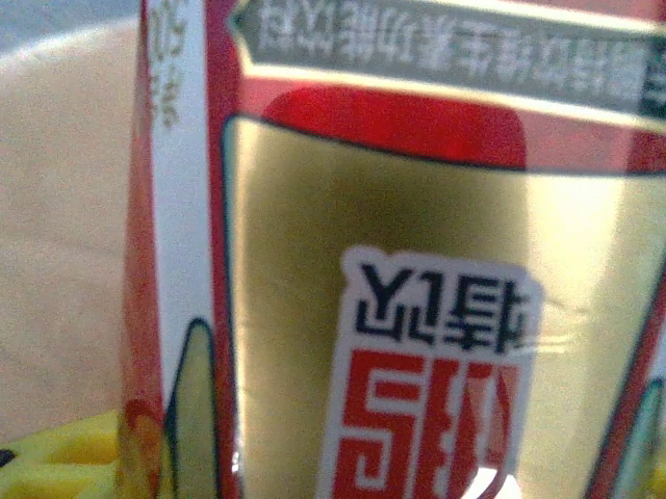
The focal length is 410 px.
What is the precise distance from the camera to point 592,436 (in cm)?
5.1

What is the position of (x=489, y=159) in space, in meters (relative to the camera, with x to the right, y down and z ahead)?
(0.020, -0.012, 0.052)

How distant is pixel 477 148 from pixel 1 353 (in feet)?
0.554

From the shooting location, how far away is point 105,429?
68 millimetres

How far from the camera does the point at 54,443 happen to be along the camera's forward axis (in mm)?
63

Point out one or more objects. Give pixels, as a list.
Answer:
- red-and-gold bottle (395, 312)

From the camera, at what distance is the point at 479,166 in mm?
52

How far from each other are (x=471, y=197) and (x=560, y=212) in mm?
12

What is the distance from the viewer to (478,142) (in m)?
0.052

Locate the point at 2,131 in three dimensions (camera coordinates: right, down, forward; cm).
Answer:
(-9.1, -3.4, 11.1)

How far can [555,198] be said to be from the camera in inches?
2.06

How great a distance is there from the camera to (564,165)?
0.052 meters

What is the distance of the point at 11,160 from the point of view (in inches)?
4.62
